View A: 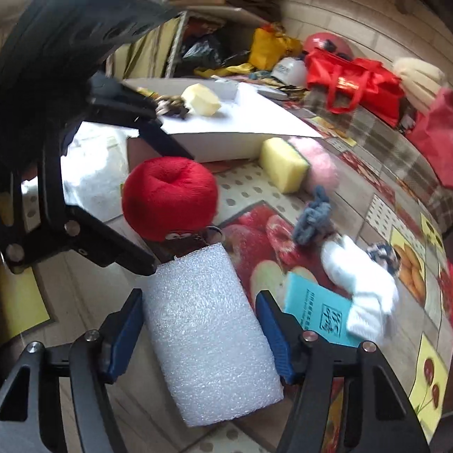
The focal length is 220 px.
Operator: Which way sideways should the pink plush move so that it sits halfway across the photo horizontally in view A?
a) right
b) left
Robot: b)
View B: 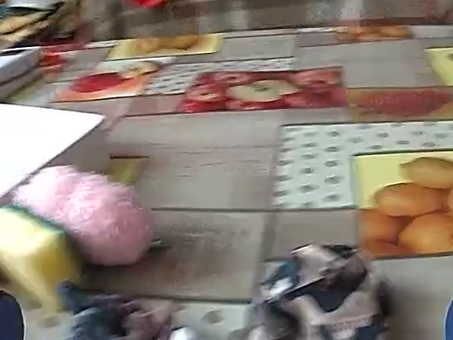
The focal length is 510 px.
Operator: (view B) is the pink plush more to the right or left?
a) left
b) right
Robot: a)
